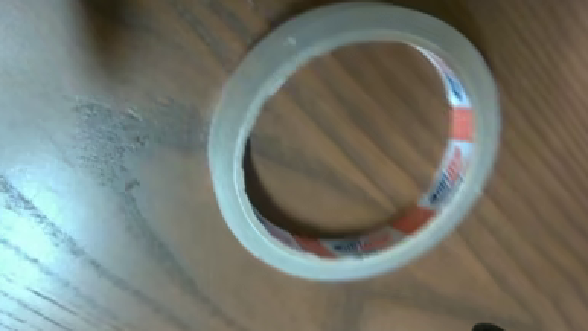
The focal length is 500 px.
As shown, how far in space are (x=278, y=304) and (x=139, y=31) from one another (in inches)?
4.53

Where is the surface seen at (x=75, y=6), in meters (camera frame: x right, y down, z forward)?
(-0.060, -0.044, 0.129)

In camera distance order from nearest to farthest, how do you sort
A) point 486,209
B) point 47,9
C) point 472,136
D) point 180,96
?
point 47,9 < point 180,96 < point 472,136 < point 486,209

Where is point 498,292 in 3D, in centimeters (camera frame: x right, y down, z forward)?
(8.6, 5.4, 22.2)

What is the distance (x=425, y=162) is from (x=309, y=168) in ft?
0.14

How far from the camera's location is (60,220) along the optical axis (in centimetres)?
15.4

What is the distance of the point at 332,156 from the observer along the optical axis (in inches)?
6.74

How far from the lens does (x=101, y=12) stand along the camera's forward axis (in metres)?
0.13

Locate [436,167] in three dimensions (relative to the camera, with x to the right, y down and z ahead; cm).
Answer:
(5.0, 0.1, 18.5)

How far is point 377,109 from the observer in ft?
0.55

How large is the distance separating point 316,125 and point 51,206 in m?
0.09

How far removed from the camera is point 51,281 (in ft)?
0.53

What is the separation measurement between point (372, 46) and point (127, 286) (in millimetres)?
117

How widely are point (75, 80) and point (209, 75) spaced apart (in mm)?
39

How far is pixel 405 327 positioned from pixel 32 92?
17.3cm

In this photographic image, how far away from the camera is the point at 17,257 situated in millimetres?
156

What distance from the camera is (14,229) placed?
151 millimetres

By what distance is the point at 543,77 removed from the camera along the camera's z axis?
18.0 centimetres

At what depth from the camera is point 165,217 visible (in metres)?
0.16

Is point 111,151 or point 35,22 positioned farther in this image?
point 111,151

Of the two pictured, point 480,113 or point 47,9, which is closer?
point 47,9

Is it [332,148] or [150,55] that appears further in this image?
[332,148]

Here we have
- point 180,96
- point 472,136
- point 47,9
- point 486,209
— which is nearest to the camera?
point 47,9
